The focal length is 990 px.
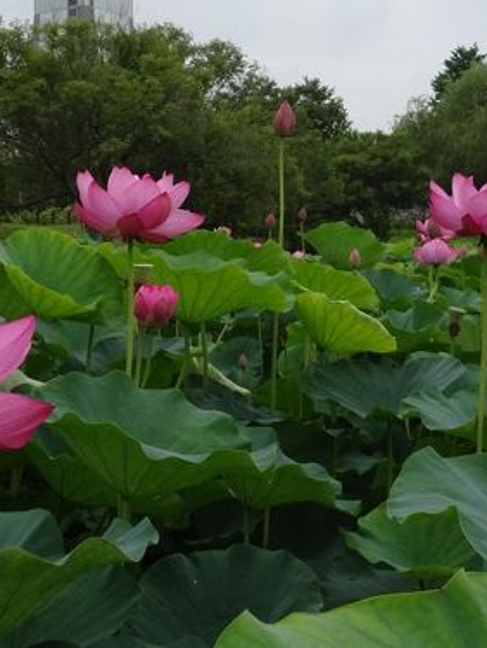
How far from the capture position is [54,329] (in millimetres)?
1667

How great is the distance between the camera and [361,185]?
23.1m

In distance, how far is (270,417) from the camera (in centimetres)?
163

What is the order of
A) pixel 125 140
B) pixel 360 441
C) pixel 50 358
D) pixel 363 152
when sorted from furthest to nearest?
1. pixel 363 152
2. pixel 125 140
3. pixel 360 441
4. pixel 50 358

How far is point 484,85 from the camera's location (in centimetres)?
2618

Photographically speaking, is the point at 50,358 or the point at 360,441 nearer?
the point at 50,358

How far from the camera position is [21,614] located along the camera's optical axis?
758mm

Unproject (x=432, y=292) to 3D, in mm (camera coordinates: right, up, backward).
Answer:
(521, 91, -2771)

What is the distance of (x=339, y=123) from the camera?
34.7 meters

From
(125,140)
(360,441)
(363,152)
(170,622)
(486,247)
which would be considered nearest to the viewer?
(170,622)

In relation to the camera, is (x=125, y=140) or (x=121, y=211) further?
(x=125, y=140)

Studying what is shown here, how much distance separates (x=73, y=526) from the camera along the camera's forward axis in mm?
1309

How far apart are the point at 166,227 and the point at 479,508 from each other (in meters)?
0.60

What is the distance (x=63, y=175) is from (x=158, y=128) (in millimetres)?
1679

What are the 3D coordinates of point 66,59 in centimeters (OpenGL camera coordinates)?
(-271, 403, -1470)

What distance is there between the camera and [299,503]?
4.37 feet

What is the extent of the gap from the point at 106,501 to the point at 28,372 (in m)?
0.43

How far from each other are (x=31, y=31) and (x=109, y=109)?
7.66ft

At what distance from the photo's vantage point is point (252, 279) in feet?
5.14

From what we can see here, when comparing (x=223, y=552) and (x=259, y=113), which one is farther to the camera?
(x=259, y=113)

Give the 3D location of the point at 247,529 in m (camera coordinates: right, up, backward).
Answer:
(0.00, -0.25, -1.26)

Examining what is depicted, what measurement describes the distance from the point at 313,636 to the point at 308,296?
999 mm

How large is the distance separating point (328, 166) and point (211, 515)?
58.4ft
